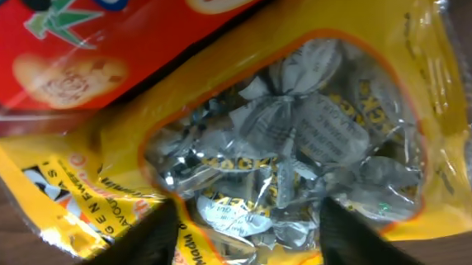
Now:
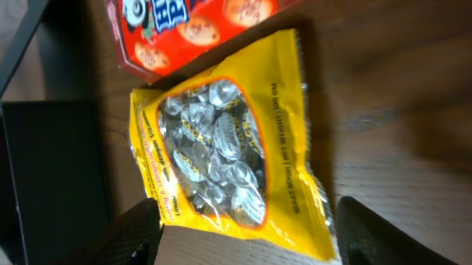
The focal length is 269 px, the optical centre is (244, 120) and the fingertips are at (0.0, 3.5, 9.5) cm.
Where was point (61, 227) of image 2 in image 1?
out of view
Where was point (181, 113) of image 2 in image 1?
[197, 154]
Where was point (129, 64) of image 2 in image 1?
[3, 119]
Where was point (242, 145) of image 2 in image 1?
[369, 132]
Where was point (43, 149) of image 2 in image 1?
out of view
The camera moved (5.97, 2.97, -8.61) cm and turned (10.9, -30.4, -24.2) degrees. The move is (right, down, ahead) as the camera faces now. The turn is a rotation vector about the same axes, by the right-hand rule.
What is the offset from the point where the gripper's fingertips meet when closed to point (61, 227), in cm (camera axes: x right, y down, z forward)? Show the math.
Same point in image 1: out of view, so can't triangulate
Depth ≈ 26.6 cm
Right of the camera ≈ -18.4 cm
Down from the camera ≈ 10.8 cm
Offset = (right, down, depth) - fingertips = (-18.4, 10.8, 26.6) - (0.0, 3.5, 9.5) = (-18.4, 7.3, 17.1) cm
Between the fingers? no
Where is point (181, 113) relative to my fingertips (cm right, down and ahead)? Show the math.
Same point in image 1: (197, 154)
Lens distortion: small
Corrected for the turn = (197, 154) rotated by (-10.9, 30.4, 24.2) degrees = (319, 217)
Parallax in x = 319 - 181 = 138 px
Pixels from centre = 319 - 244 = 75 px
Depth = (focal length * move right - pixels from centre * move ahead) / parallax = (269 * 5.97 - 75 * (-8.61)) / 138 = (1605.93 - (-645.75)) / 138 = 2251.68 / 138 = 16.3 cm
Right of the camera = (x - centre x) * depth / focal length = (181 - 244) * 16.3 / 269 = -3.8 cm
Down from the camera = (y - centre y) * depth / focal length = (113 - 120) * 16.3 / 269 = -0.4 cm
Offset = (right, down, depth) - fingertips = (-3.8, -0.4, 16.3) - (0.0, 3.5, 9.5) = (-3.8, -3.9, 6.8) cm
Between the fingers? no
